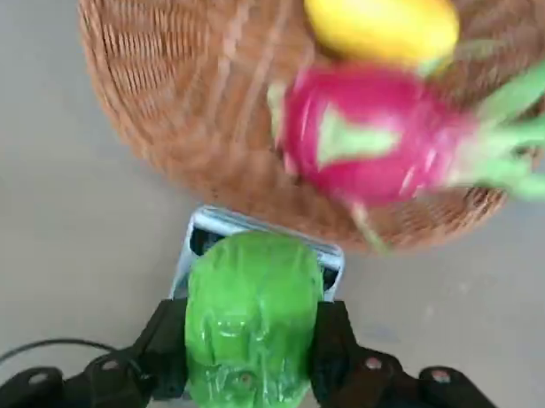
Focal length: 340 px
**Question:** what depth is the point at column 326, row 91 at
Report lengths in cm.
**Answer:** about 20.7 cm

**Question:** Which is farther away in this picture, the point at column 514, row 108 or the point at column 148, row 257?
**Answer:** the point at column 148, row 257

**Question:** how far is the point at column 514, row 108 from the point at column 541, row 323 in real life
Report lengths in cm.
**Answer:** about 25.6 cm

**Question:** Tell me how far into the scene the point at column 541, row 323 sits, measured from the camera. Report lengths in cm.
**Answer:** about 34.9 cm

**Question:** I need to know which of the point at column 338, row 121 and the point at column 17, row 261 is farther from the camera.
**Answer:** the point at column 17, row 261

**Question:** How far does the point at column 148, row 257 sit from the point at column 338, row 121 in cm?
**Answer:** about 23.6 cm

